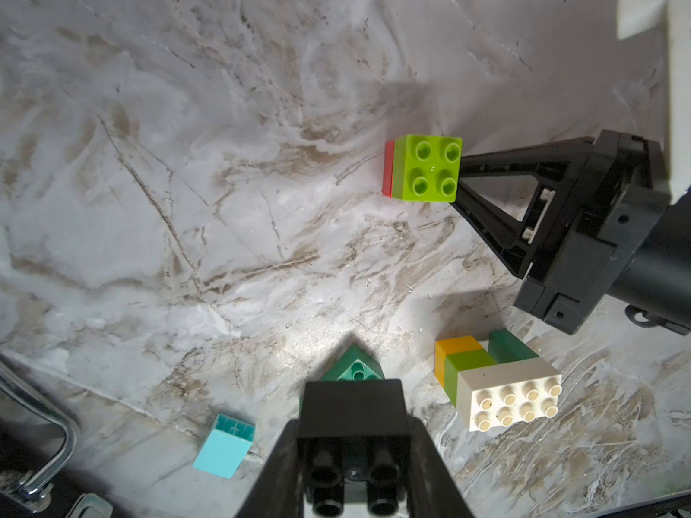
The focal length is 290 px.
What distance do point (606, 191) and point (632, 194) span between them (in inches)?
1.07

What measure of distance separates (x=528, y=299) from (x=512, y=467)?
9.90 inches

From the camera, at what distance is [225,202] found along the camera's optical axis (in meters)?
0.188

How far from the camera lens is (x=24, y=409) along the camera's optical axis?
20.8 cm

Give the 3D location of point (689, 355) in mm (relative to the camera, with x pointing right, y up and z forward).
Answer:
(346, -90, 276)

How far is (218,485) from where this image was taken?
0.247 meters

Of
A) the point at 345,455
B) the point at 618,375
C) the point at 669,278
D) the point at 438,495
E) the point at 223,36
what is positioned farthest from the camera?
the point at 618,375

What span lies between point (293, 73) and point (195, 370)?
0.200 metres

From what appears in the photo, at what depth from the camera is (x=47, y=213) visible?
7.02 inches

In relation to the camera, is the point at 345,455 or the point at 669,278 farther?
the point at 669,278

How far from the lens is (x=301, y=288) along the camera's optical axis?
20.9 centimetres

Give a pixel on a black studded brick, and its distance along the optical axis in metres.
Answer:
(352, 416), 0.088 metres

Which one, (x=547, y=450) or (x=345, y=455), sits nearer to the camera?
(x=345, y=455)

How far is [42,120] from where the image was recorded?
0.546ft

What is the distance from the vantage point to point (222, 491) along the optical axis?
0.249m

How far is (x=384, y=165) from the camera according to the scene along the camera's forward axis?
194 mm

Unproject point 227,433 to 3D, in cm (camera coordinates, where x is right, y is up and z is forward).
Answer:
(-8.8, -12.3, 21.8)

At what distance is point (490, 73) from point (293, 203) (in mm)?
148
